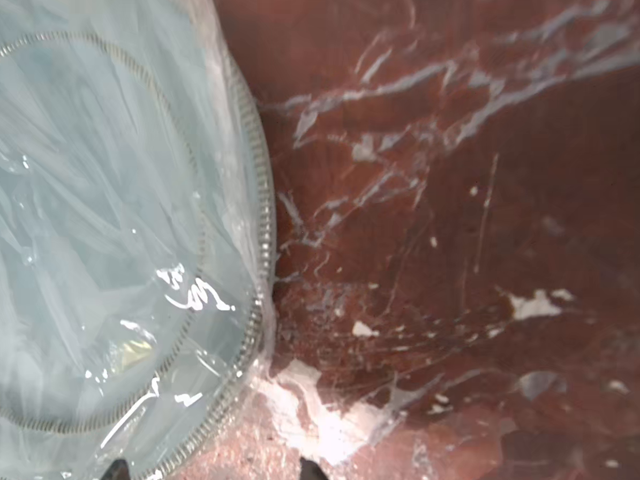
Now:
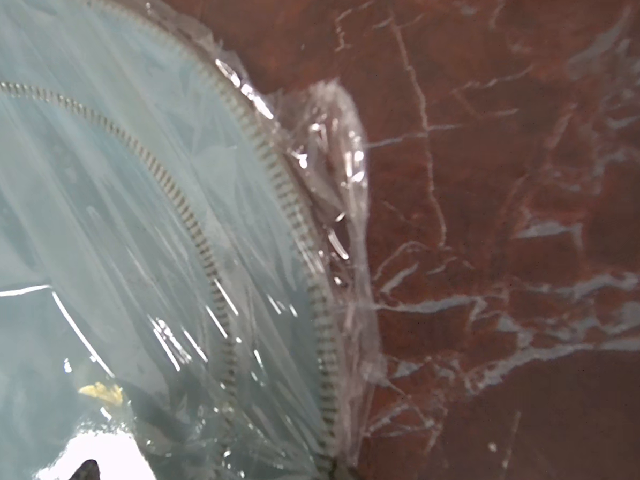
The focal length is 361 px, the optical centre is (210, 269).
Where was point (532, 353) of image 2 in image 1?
[504, 99]
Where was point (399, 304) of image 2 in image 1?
[378, 87]
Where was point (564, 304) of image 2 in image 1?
[534, 45]
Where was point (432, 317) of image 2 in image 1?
[409, 91]
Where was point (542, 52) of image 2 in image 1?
out of view
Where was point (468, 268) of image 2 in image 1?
[438, 39]
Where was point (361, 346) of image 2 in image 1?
[348, 131]
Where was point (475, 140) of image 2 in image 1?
out of view
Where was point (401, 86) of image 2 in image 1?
out of view
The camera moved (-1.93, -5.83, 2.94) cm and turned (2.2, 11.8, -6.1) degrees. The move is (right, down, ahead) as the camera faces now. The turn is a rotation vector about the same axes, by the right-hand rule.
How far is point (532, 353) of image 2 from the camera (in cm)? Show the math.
In image 1: (504, 99)
Lens distortion: small, but non-square pixels can throw off triangulation
Depth by eye ≈ 10.2 cm
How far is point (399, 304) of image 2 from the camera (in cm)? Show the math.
In image 1: (378, 87)
Lens distortion: small, but non-square pixels can throw off triangulation
Depth by eye ≈ 10.8 cm
